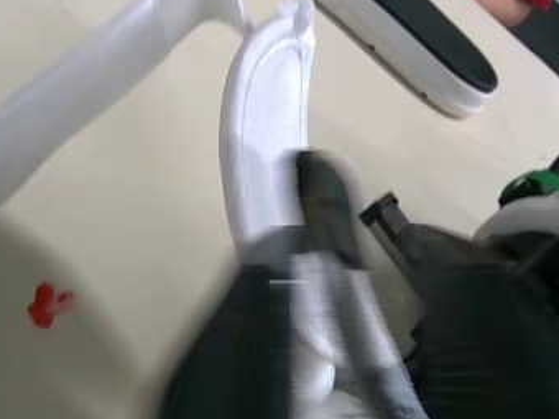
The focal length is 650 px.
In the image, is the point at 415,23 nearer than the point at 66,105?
No

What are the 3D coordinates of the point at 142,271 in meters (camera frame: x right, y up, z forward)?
(-0.041, -0.019, 0.196)

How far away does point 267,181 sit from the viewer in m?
0.11

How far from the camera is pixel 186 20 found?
0.14 meters

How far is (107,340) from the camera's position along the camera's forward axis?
17.6cm

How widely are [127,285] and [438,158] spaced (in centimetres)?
23.9

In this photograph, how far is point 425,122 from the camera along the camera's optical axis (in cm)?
39.7

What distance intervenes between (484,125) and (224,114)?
1.255 feet

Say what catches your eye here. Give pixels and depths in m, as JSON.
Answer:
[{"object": "raised strap", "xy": [265, 99], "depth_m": 0.120}]

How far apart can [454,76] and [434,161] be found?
67mm

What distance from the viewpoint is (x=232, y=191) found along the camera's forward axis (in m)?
0.11

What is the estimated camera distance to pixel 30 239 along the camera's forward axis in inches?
7.11

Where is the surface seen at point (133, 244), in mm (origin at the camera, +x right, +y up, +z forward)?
(-44, -11, 201)

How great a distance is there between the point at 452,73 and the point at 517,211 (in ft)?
0.68

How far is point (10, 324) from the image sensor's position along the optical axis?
0.16m

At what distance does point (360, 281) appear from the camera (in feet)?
0.30
